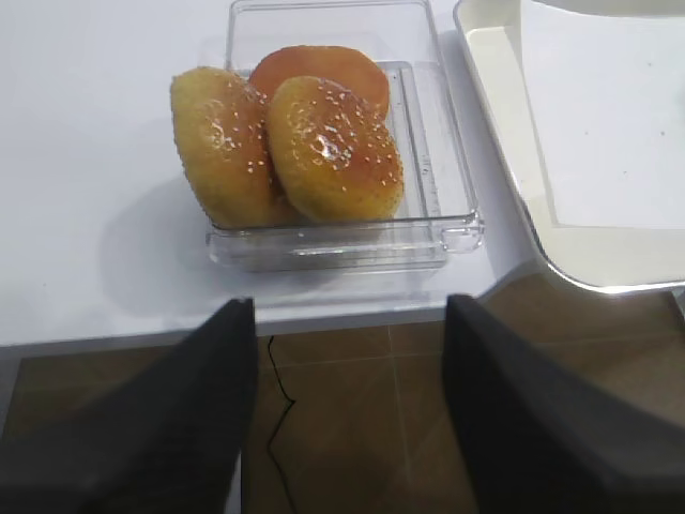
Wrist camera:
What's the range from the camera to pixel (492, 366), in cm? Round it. Pixel (492, 366) sits about 9 centimeters away.
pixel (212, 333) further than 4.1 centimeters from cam yes
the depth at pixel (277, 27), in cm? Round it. Its depth is about 38 centimeters.
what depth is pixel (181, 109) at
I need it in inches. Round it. 9 inches from the camera.
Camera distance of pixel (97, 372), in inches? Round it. About 42 inches.
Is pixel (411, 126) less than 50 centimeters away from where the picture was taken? yes
